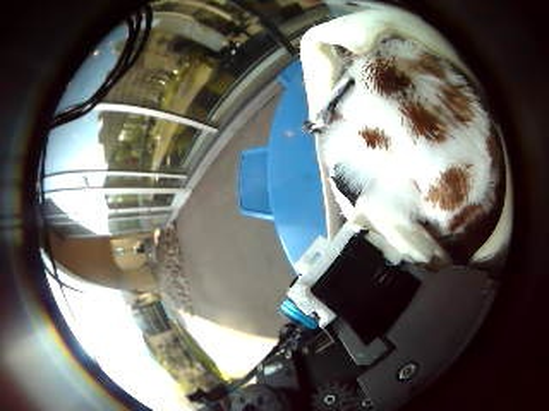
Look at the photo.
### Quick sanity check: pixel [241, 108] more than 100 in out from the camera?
no

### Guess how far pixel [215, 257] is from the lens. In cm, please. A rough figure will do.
I'd estimate 211 cm.

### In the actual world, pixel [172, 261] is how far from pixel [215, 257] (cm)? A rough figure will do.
I get 344 cm.

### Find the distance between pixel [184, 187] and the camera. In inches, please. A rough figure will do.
Around 89 in.

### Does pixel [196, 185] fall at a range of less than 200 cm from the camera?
no

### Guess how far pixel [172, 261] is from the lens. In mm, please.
I'd say 3810 mm.

